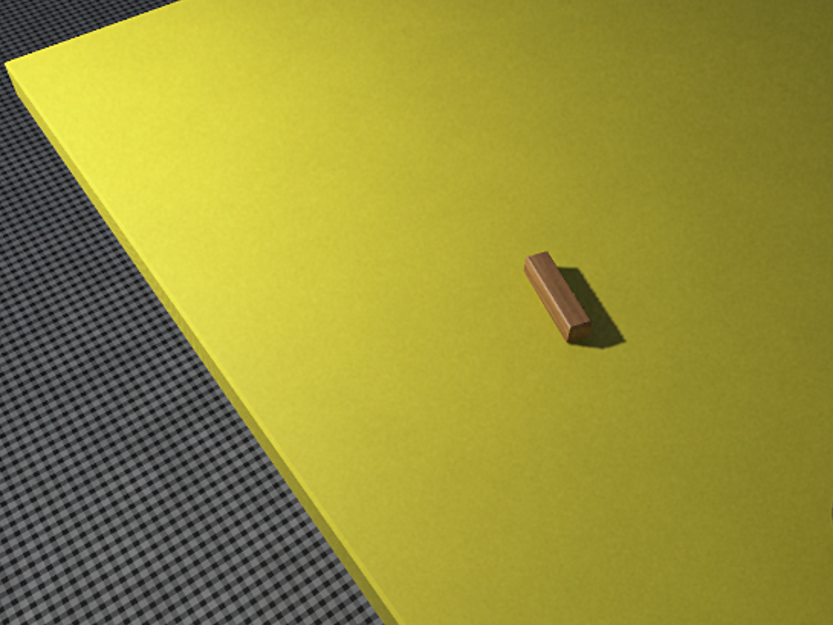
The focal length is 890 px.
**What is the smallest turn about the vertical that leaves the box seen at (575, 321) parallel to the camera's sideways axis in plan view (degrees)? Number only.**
70

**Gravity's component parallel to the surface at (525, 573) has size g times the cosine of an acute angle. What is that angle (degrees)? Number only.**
90

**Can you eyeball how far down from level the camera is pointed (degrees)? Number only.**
52

